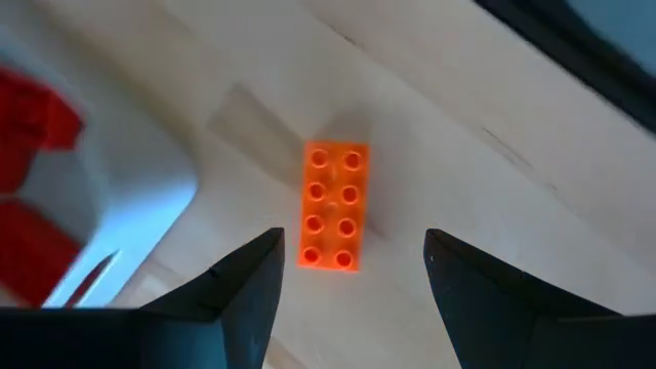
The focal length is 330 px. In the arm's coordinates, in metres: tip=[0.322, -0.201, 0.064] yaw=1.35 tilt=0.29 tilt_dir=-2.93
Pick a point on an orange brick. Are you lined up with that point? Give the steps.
Orange brick: pixel (333, 206)
Going straight down, the gripper lands at: (365, 216)
Offset right in the picture ≈ -0.015 m
Offset up in the picture ≈ 0.005 m
Picture right, in the arm's axes = (cos(yaw), sin(yaw)) = (cos(1.35), sin(1.35)) = (0.219, 0.976)
Picture up, in the arm's axes = (-sin(yaw), cos(yaw)) = (-0.976, 0.219)
Move = offset right · picture right + offset up · picture up = -0.015 · (0.219, 0.976) + 0.005 · (-0.976, 0.219) = (-0.008, -0.014) m
Goal = tip + move = (0.322, -0.201) + (-0.008, -0.014) = (0.314, -0.215) m
Distance to move = √((-0.008)² + (-0.014)²) = 0.016 m
Lined up (within 0.02 m)? 0.016 < 0.02, so yes
